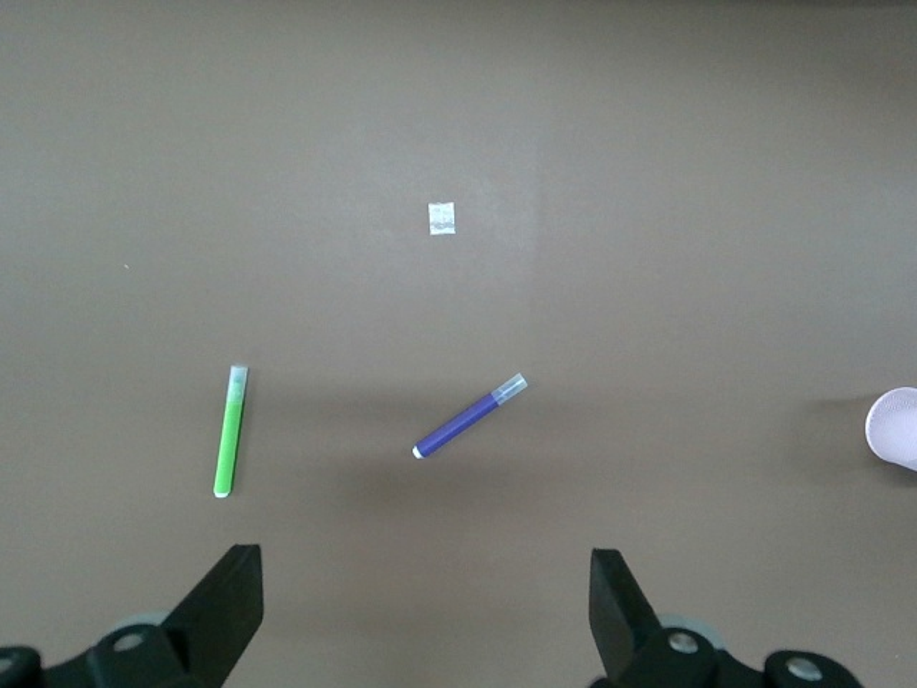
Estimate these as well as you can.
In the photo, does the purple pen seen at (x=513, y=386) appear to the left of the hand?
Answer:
No
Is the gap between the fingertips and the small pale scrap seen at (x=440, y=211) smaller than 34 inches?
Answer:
Yes
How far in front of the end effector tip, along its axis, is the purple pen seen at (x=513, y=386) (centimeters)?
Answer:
39.2
